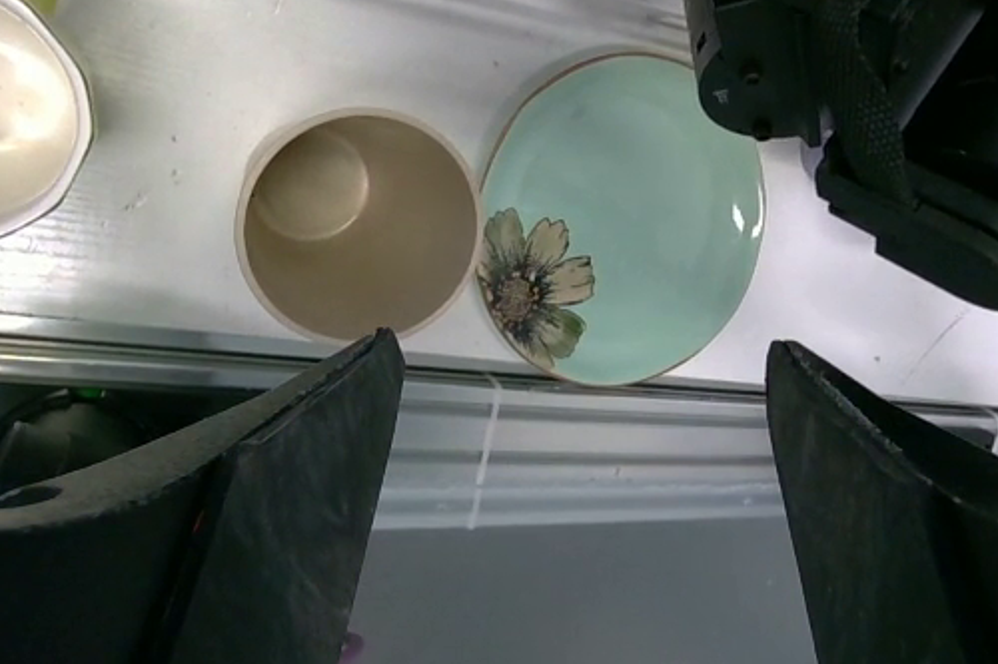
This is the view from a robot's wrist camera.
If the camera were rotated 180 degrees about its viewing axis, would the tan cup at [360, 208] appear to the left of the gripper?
No.
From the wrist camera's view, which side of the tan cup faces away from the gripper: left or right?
Left.
